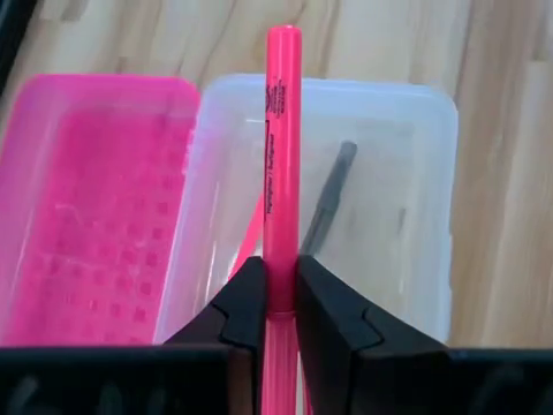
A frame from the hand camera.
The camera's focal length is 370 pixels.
Query: Compute the depth difference, the spot at pixel <104, 120> minus the spot at pixel <206, 128>. (in mm) A rough figure will do.
Result: 41 mm
Query: I'd like the distance from the camera to the pink pen located at <280, 173>. (in mm) A rough figure will do.
Result: 98 mm
Query: What is the distance between the spot at pixel <353, 250> and the pink pen located at <280, 173>, measured point to point? (in mm) A rough figure will do.
Result: 124 mm
Query: Of the spot at pixel <331, 39> and the spot at pixel <416, 270>, which lies nearer to the camera?
Result: The spot at pixel <416, 270>
Query: What distance is the spot at pixel <353, 250> from the camera at? (in mm) A rough figure will do.
Result: 210 mm
Query: What's the distance to the spot at pixel <164, 256> from the camera position? (in mm) A rough figure will do.
Result: 225 mm
Query: Give me the range from the camera to the spot at pixel <119, 92>. (in mm) A rough figure will do.
Result: 233 mm
Query: Determine the distance from the spot at pixel <104, 120> to the spot at pixel <119, 92>. (in mm) A rough figure will do.
Result: 27 mm
